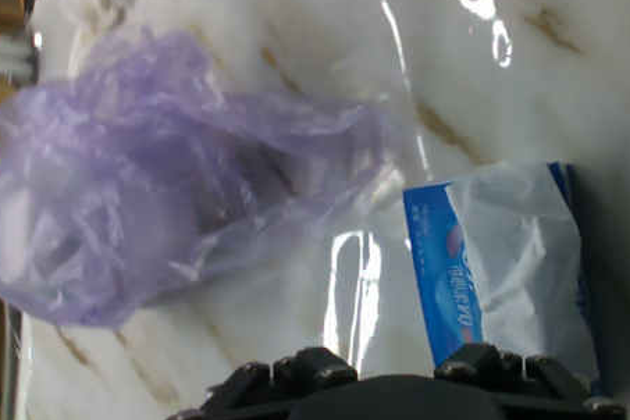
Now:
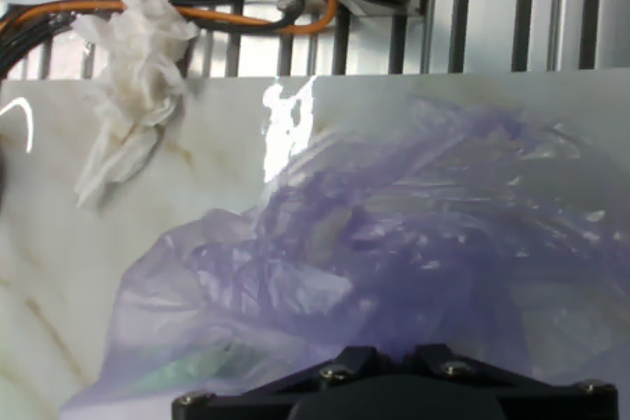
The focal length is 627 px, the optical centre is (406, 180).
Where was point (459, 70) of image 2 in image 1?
out of view
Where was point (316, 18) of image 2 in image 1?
out of view
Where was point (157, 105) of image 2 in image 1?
[105, 13]
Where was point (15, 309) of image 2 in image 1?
hidden
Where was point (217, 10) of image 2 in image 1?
out of view
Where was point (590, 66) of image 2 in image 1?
out of view
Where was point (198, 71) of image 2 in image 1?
out of view
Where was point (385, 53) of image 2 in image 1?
out of view
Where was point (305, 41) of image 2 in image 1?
out of view
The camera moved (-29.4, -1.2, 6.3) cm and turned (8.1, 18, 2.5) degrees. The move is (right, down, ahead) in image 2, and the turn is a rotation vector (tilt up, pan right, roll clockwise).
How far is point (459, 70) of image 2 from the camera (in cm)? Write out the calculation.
Match in image 1: out of view, so can't triangulate
Depth: about 39.6 cm
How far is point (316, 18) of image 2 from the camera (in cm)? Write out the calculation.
Match in image 1: out of view, so can't triangulate
Depth: about 42.1 cm
